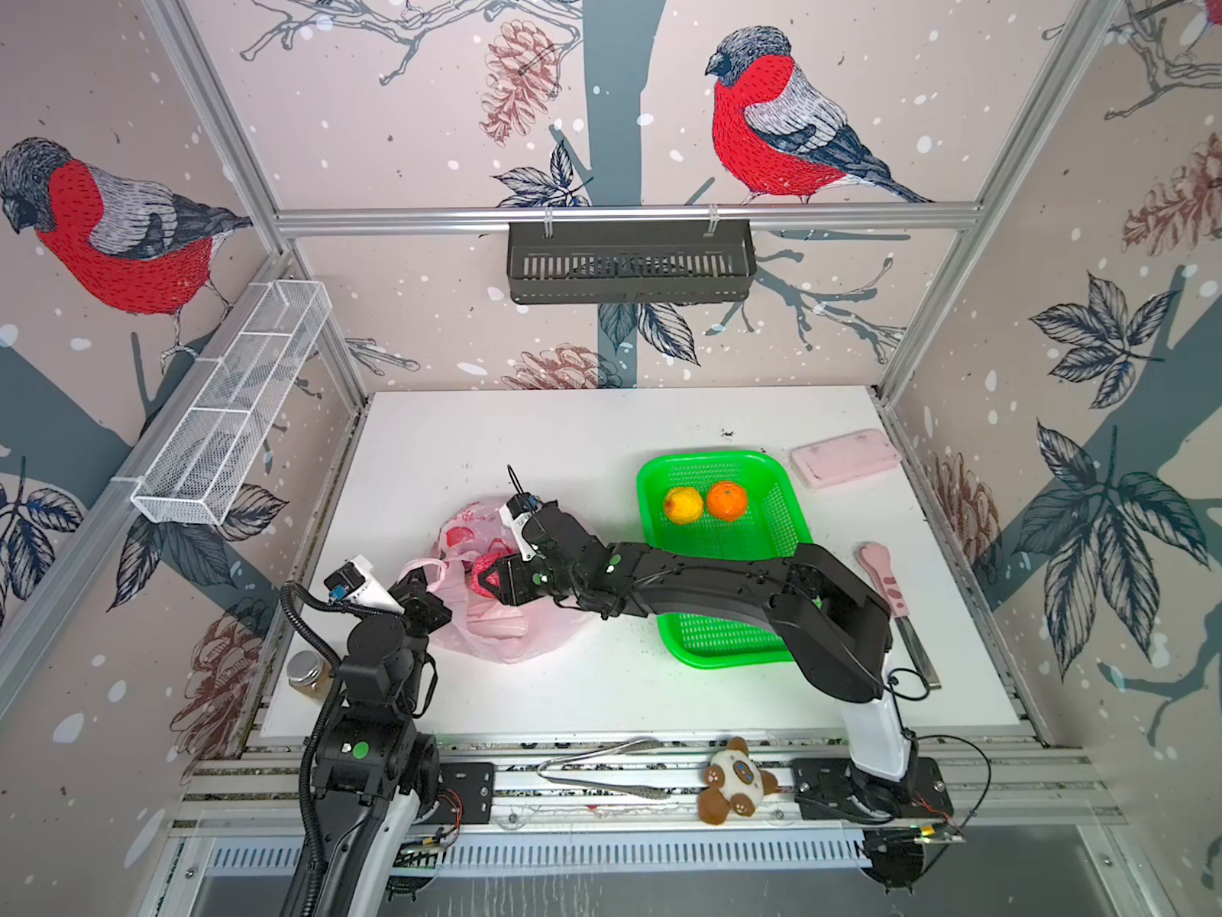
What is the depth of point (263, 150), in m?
0.893
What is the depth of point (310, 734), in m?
0.576
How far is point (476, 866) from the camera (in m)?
0.701
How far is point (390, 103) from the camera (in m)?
0.860
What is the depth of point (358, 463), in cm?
115.1
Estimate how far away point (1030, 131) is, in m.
0.847
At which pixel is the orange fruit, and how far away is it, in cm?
(726, 500), 98.7 cm
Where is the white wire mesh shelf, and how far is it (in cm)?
(195, 467), 72.2 cm
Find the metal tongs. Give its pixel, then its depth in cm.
(640, 745), 78.2 cm
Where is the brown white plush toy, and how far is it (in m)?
(736, 783), 0.725 m
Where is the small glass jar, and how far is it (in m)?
(309, 666), 0.750 m
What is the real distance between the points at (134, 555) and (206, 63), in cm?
68.1
